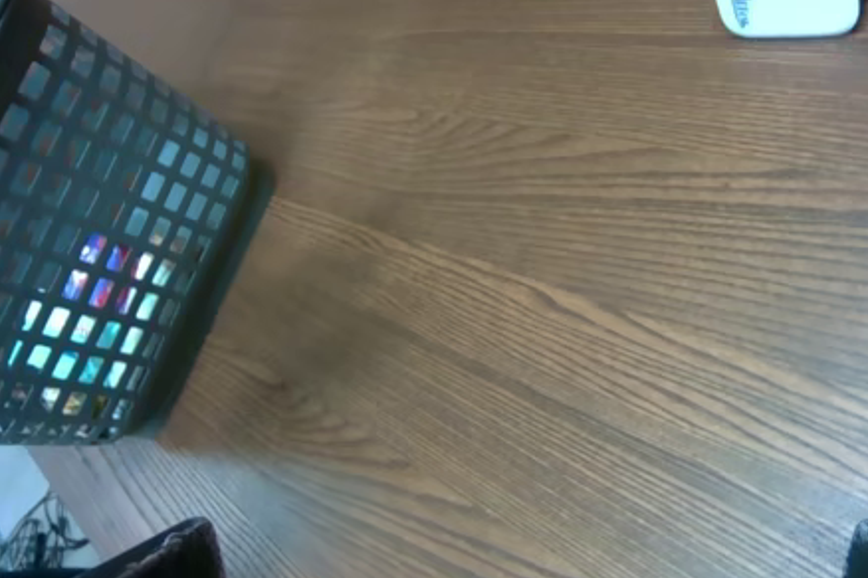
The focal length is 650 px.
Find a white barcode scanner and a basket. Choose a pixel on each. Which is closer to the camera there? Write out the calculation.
White barcode scanner: pixel (779, 2), depth ~ 40.4 cm
Basket: pixel (80, 183), depth ~ 54.4 cm
Depths: 40.4 < 54.4
Closer: white barcode scanner
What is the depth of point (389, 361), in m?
0.534
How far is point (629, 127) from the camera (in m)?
0.477
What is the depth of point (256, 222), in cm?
69.9
